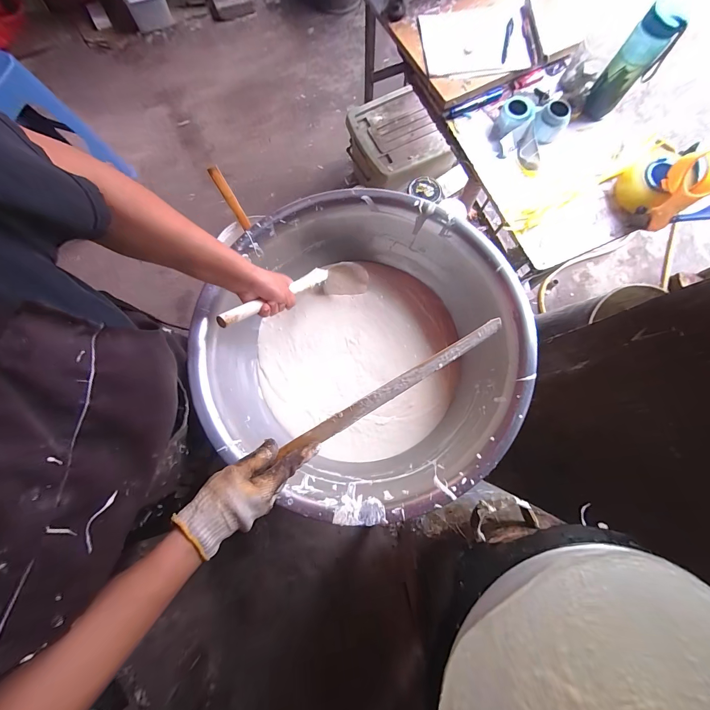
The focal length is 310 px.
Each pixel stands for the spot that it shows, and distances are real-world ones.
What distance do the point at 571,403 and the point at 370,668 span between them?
3.563 feet

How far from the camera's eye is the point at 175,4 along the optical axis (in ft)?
5.329

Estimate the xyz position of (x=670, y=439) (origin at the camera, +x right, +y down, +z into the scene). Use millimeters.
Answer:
(767, 204, 762)

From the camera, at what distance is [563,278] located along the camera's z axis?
136.5 cm

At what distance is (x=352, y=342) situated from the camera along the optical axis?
0.673 meters

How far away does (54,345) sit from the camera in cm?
19.9

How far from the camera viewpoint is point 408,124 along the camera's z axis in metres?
1.189

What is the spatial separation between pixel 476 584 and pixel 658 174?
35.67 inches

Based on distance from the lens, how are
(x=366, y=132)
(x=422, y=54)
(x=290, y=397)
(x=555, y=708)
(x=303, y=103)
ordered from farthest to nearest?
(x=303, y=103), (x=366, y=132), (x=422, y=54), (x=290, y=397), (x=555, y=708)

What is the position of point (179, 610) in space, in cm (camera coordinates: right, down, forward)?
(-61.4, 89.3, 109.6)

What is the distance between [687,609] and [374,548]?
891 millimetres

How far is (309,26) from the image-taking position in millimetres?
1585

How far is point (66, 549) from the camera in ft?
0.768

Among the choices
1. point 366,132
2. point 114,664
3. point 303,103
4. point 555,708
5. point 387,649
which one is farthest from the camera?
point 303,103

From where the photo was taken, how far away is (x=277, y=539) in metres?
1.152

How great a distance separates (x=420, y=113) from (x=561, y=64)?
1.681 ft

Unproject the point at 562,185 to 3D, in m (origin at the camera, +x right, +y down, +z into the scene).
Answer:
(0.458, -0.374, 0.693)

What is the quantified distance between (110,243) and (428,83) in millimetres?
788

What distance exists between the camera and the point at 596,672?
1.140ft

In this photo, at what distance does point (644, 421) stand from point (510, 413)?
0.575 m

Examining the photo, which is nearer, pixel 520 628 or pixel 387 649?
pixel 520 628

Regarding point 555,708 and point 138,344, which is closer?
point 138,344

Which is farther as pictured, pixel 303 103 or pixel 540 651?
pixel 303 103
